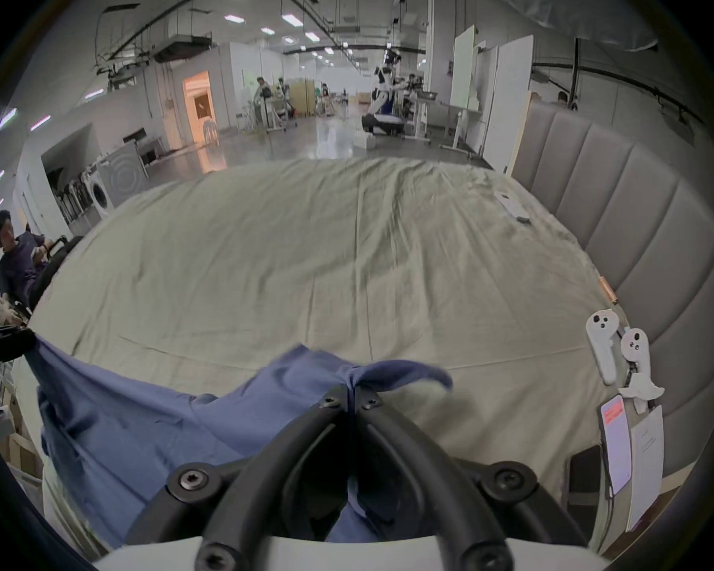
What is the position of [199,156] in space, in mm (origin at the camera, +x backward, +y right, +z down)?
(-3469, -3284, -2740)

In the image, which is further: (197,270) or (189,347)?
(197,270)

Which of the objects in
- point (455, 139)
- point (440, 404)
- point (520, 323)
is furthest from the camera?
point (455, 139)

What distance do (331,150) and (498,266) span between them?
2931mm

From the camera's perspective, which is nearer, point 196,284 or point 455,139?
point 196,284

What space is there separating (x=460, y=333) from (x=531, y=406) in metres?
0.13

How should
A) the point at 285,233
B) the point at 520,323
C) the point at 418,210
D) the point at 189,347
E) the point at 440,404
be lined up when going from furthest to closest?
the point at 418,210
the point at 285,233
the point at 520,323
the point at 189,347
the point at 440,404

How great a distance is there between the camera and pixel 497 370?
225mm

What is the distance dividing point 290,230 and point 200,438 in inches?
14.29

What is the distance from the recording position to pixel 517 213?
1.538 ft

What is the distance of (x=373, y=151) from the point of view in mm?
2513

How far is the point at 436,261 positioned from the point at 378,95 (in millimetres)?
4044

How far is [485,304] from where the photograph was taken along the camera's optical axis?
0.29m

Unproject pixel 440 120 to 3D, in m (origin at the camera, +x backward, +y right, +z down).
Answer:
(-3.811, 1.797, -3.547)

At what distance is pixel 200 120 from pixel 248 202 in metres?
7.45

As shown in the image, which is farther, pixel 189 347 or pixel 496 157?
pixel 496 157

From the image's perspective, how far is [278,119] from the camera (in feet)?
14.11

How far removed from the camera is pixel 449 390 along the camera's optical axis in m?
0.21

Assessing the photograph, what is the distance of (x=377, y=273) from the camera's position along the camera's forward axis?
331mm

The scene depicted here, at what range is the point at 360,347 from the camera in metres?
0.25

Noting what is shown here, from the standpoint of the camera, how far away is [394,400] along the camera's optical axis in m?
0.21

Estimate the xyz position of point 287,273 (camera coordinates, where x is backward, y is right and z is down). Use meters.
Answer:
(-0.331, -0.105, -0.019)

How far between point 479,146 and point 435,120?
1.99 m
